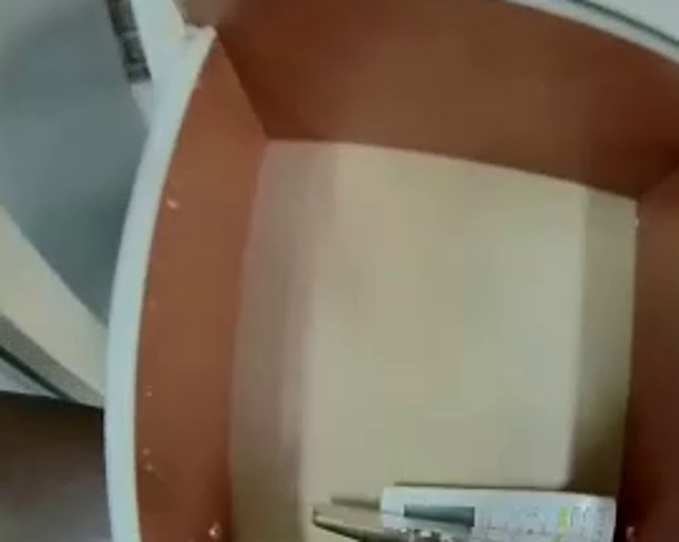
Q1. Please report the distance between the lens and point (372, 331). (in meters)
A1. Close to 0.227 meters.

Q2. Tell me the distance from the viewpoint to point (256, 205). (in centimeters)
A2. Roughly 26.2 centimeters.

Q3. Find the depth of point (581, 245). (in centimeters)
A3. Roughly 22.1 centimeters from the viewpoint.

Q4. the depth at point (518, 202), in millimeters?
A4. It's about 236 millimeters away.

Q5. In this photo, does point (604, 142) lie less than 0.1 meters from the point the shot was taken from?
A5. No

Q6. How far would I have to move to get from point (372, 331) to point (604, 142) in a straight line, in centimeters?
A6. Just about 18.0 centimeters.

